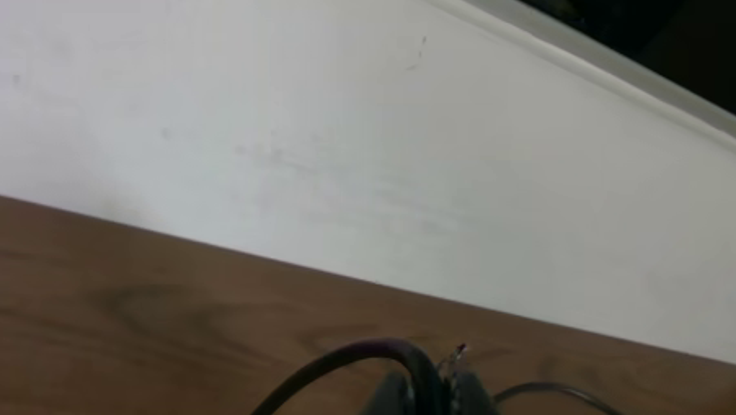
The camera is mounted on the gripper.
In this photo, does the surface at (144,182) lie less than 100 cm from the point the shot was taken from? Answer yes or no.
yes
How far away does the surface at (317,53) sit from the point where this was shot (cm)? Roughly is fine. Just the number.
48
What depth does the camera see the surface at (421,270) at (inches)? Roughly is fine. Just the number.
27
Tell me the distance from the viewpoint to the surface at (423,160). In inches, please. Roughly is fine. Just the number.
22
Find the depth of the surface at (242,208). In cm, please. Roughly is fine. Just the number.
60
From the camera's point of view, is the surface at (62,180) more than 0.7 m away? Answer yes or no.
no
